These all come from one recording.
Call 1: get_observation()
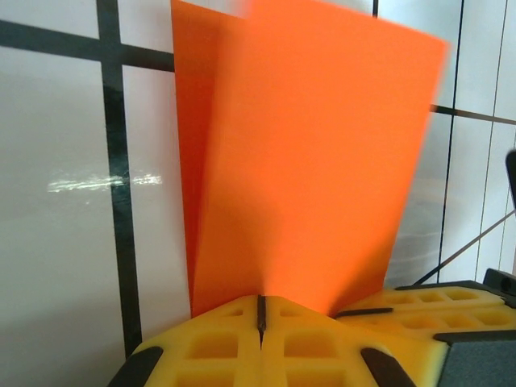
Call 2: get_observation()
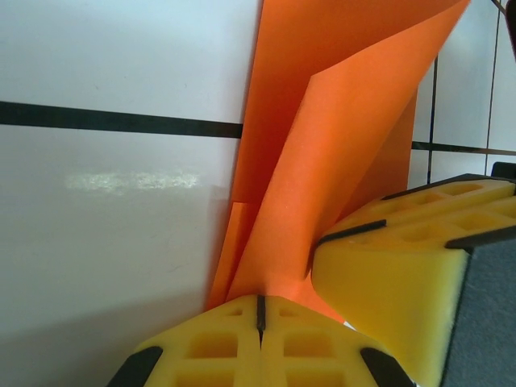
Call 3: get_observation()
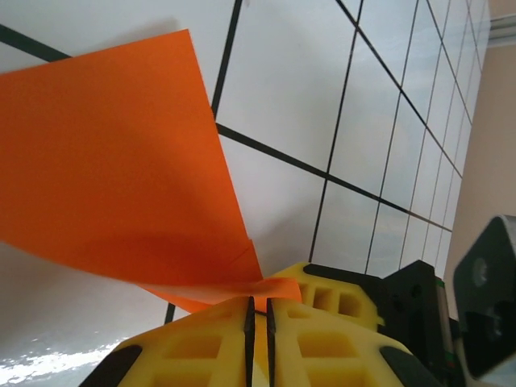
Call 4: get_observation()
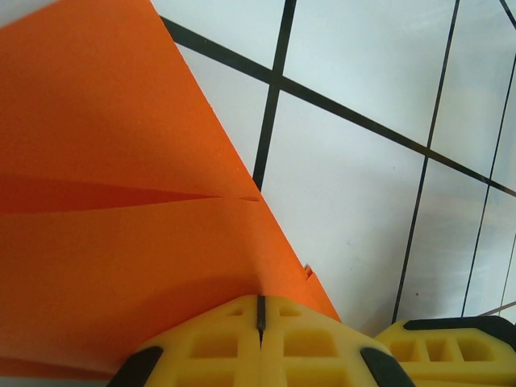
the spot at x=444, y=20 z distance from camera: 14.4 centimetres
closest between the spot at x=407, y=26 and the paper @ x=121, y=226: The paper @ x=121, y=226
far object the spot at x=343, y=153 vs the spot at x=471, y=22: The spot at x=471, y=22
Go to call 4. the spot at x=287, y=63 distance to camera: 9.0 centimetres
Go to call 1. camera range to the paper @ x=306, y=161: 10.0 centimetres
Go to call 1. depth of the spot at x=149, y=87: 6.7 centimetres
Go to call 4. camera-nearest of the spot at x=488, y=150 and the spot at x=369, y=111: The spot at x=369, y=111
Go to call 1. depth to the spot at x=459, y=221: 22.8 centimetres
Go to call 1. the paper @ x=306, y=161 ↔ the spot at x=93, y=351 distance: 7.4 centimetres
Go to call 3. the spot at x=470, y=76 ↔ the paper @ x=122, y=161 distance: 61.0 centimetres
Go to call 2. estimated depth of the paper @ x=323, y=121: 8.3 centimetres
